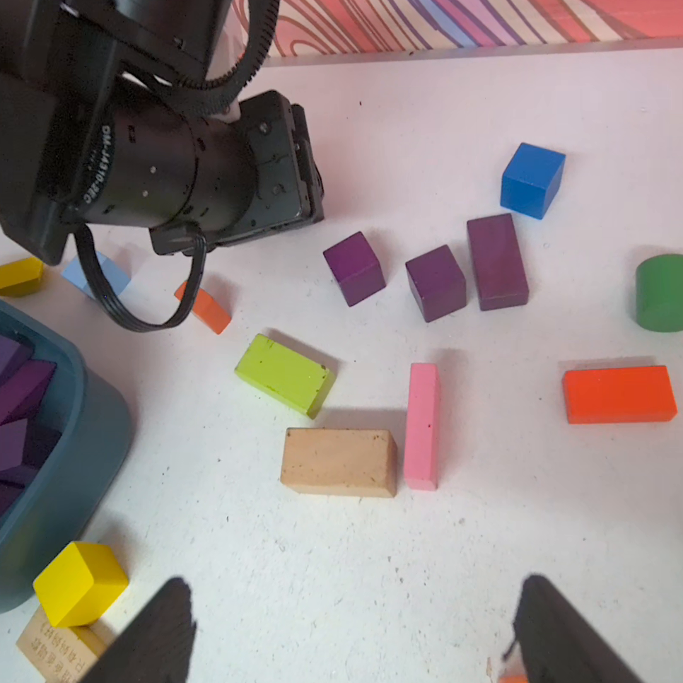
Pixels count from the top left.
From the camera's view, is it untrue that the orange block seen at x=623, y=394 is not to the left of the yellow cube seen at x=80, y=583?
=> no
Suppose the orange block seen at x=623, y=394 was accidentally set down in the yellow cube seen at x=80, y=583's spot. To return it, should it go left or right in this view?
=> right
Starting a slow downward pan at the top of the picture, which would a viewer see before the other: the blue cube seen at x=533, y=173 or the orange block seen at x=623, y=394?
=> the blue cube
